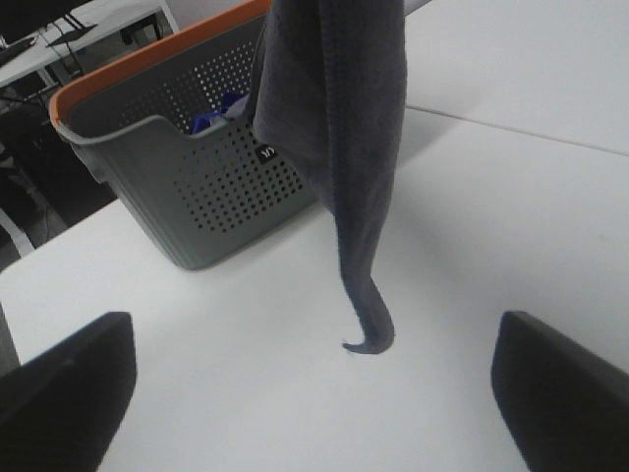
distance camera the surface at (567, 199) Roughly 492 mm from the viewpoint.
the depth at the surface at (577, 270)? The depth is 423 mm.
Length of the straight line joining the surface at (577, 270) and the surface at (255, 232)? That's roughly 327 mm.
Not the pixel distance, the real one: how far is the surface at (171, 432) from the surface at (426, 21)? Approximately 853 mm.
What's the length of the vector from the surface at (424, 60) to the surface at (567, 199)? The distance is about 424 mm.
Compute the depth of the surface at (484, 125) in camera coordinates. Its depth is about 634 mm.
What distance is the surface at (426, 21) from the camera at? Approximately 960 mm.
